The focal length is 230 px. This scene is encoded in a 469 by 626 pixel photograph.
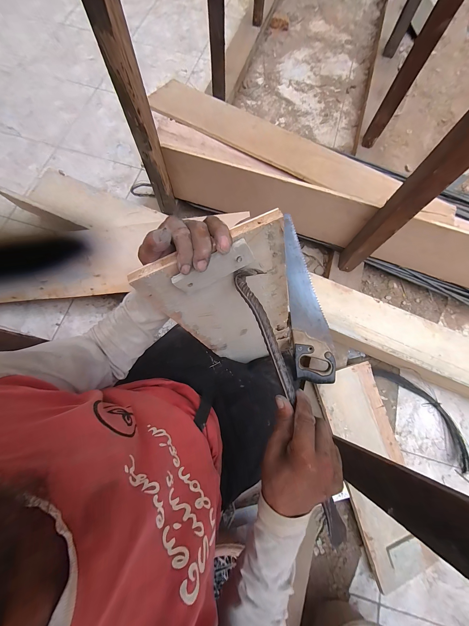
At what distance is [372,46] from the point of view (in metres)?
1.236

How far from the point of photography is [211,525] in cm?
27.5

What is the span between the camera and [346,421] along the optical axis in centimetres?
68.3

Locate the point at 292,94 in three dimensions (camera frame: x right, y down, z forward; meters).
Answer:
(0.298, -1.115, 1.163)

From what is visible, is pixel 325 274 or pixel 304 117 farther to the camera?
pixel 304 117

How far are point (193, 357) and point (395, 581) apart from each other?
803 millimetres

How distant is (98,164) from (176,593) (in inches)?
52.62

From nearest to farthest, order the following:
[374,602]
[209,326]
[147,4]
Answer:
[209,326] → [374,602] → [147,4]

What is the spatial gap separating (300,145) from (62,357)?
97.0cm

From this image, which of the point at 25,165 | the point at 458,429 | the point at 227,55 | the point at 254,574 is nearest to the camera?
the point at 254,574

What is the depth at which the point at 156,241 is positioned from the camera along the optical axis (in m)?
0.244

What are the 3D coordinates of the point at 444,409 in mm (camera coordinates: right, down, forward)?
(698, 321, 755)

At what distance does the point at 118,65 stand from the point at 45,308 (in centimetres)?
74.4

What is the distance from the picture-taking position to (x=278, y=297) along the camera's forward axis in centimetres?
42.9

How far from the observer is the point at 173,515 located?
0.811 feet

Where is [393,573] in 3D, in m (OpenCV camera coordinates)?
(0.425, 0.695, 0.608)

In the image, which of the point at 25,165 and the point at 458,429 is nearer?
the point at 458,429

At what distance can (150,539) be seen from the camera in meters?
0.203

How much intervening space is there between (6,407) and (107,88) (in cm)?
150.5

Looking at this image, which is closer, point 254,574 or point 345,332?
point 254,574

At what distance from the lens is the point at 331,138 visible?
1095mm

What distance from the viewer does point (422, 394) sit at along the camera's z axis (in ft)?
2.540

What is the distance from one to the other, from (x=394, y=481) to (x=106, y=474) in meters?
0.370
